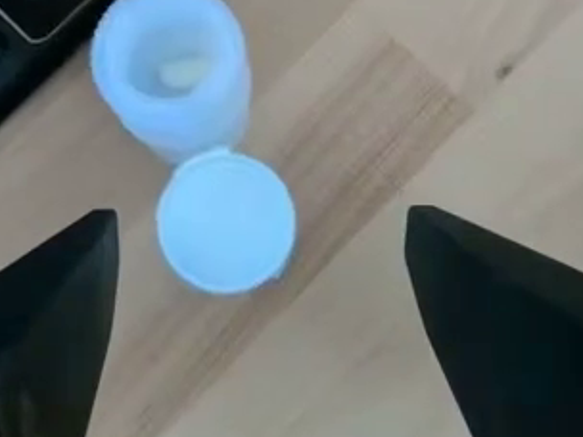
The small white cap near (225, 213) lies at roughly 11.9 cm from the camera.
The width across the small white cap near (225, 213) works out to 2.6 cm.
